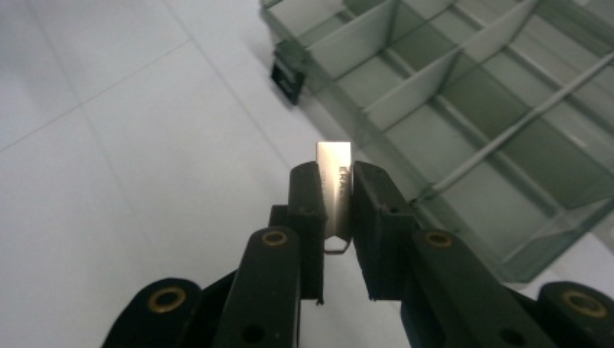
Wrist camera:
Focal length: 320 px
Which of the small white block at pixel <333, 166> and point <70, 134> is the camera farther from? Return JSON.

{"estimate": "point <70, 134>"}

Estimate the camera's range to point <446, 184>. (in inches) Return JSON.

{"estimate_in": 5.5}

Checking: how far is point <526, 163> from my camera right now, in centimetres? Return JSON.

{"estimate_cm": 16.8}

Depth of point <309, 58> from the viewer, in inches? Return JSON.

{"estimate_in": 6.7}

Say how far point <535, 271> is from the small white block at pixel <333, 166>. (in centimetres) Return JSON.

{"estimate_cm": 9.2}

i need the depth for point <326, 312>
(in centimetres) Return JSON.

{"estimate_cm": 16.0}

